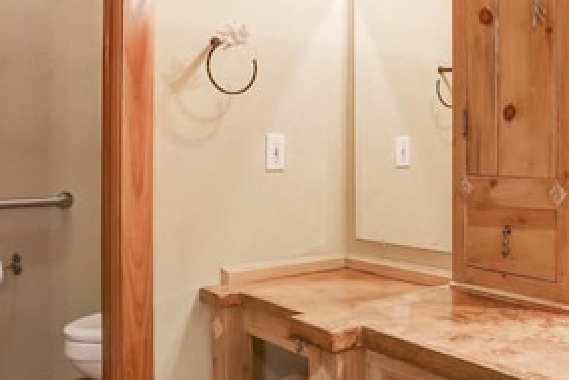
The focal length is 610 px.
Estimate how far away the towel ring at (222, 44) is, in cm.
195.5
